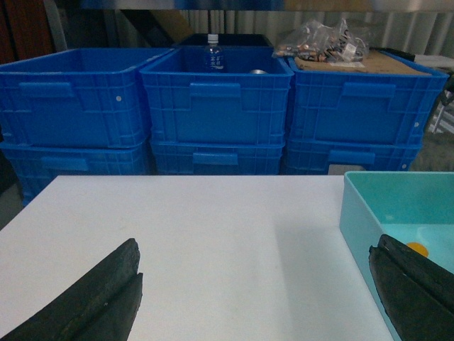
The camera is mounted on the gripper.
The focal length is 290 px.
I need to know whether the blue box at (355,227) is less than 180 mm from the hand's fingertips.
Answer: No
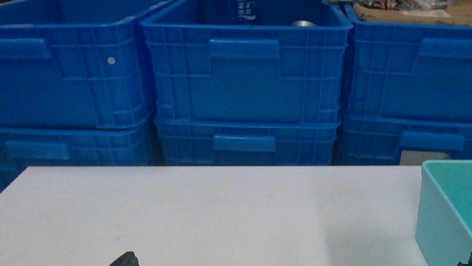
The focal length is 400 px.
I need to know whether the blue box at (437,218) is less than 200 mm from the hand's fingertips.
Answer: No
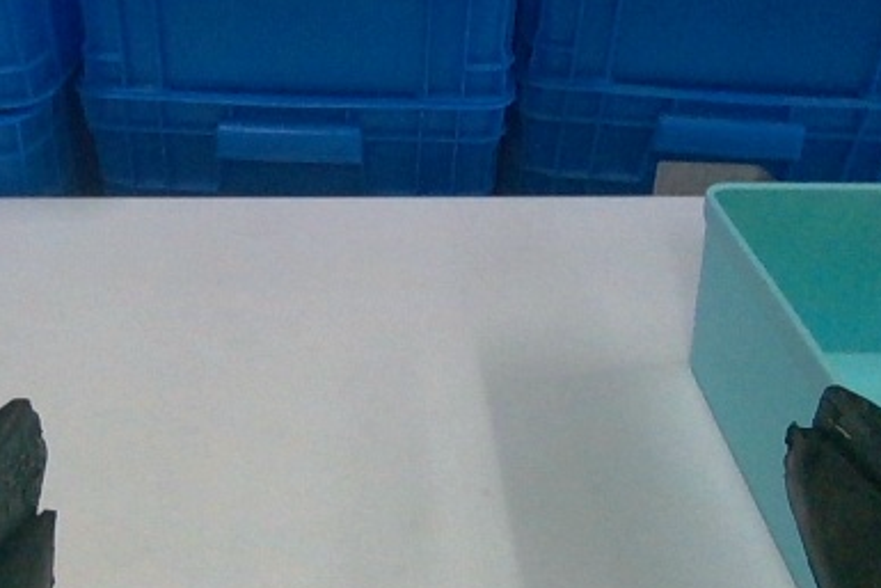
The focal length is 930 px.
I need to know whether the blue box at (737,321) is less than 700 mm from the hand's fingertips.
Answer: Yes
